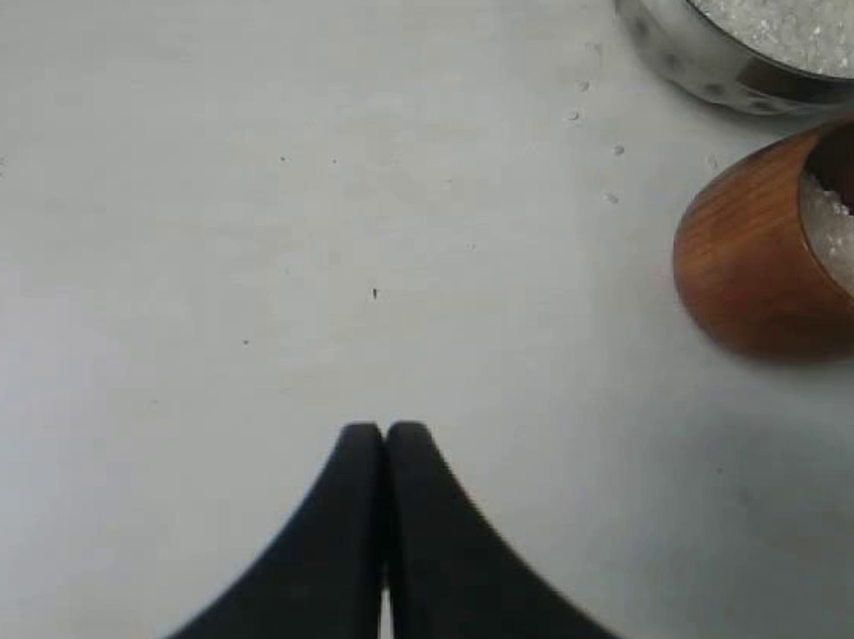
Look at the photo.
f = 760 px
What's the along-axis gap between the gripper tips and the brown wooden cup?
118 millimetres
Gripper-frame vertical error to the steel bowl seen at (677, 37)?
Up 58 millimetres
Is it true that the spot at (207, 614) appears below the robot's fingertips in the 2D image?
Yes
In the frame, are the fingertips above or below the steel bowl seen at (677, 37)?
Below
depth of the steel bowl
260 millimetres
